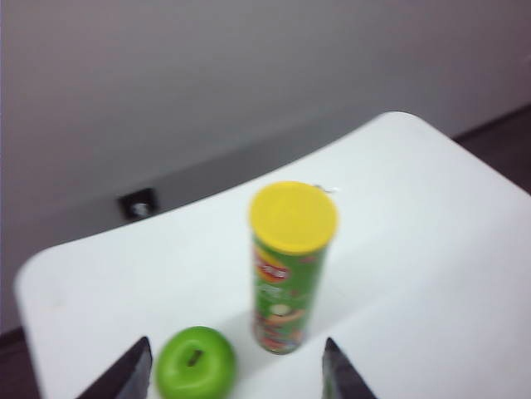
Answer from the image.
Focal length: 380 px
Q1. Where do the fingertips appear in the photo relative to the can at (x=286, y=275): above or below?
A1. below

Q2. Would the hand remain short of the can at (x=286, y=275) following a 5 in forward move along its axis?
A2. yes

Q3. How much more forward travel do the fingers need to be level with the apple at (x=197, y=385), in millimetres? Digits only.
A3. 157

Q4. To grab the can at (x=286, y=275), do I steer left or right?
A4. right

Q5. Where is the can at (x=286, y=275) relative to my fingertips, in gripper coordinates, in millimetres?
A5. 18 to the right, then 108 down, then 157 forward

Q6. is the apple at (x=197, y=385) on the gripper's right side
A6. no

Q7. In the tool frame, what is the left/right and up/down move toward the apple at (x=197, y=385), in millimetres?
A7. 62 to the left, then 237 down

